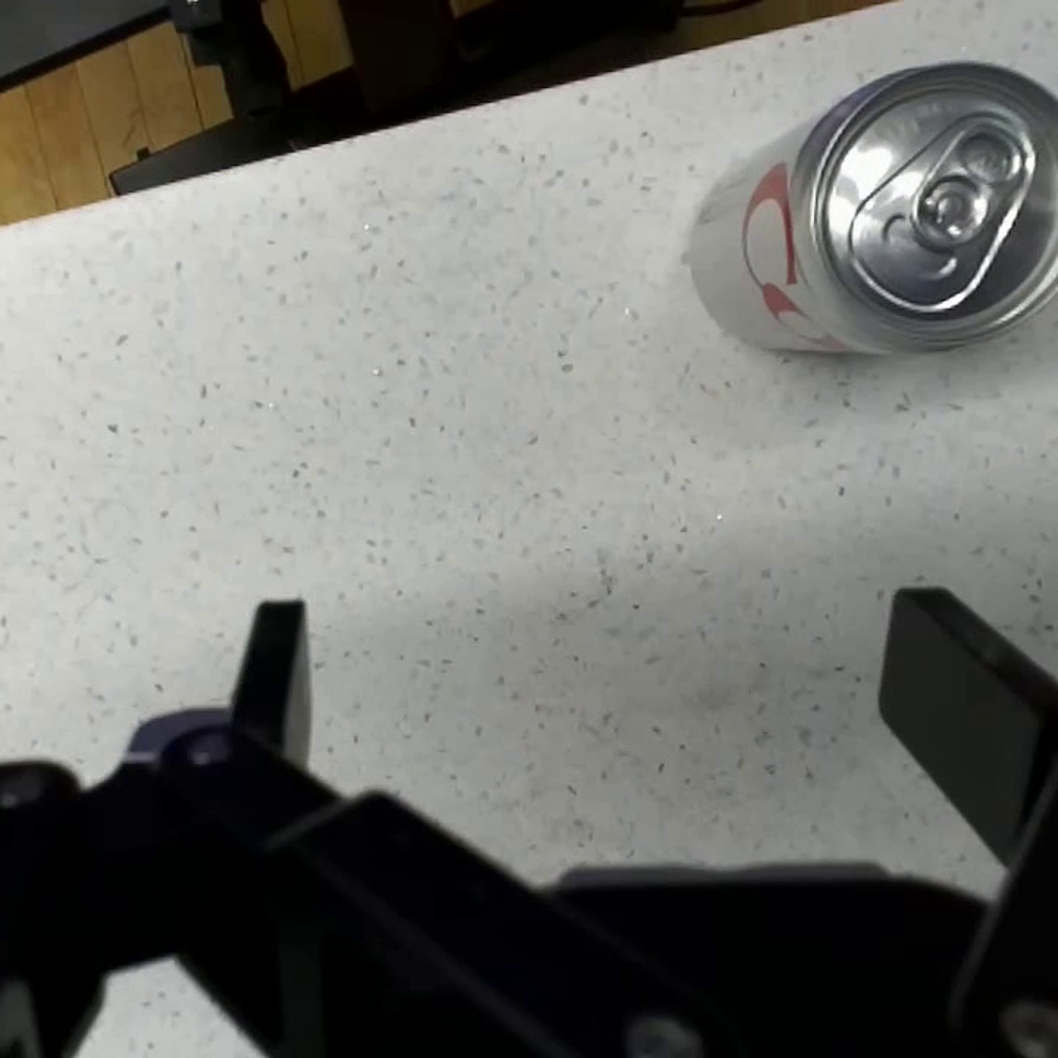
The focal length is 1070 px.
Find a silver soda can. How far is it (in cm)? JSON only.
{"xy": [892, 229], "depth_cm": 21.2}
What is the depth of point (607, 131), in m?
0.309
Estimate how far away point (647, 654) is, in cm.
33.1
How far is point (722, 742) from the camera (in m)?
0.335
